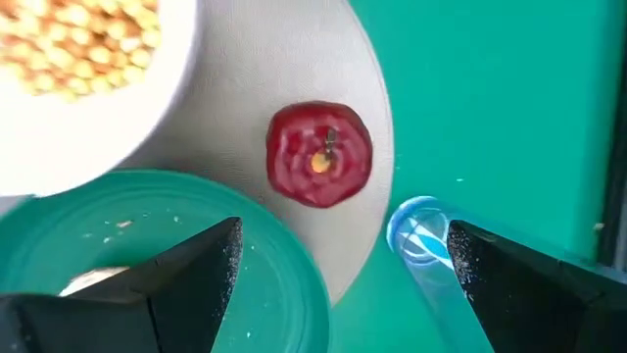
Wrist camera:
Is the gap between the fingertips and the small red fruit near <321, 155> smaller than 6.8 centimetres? Yes
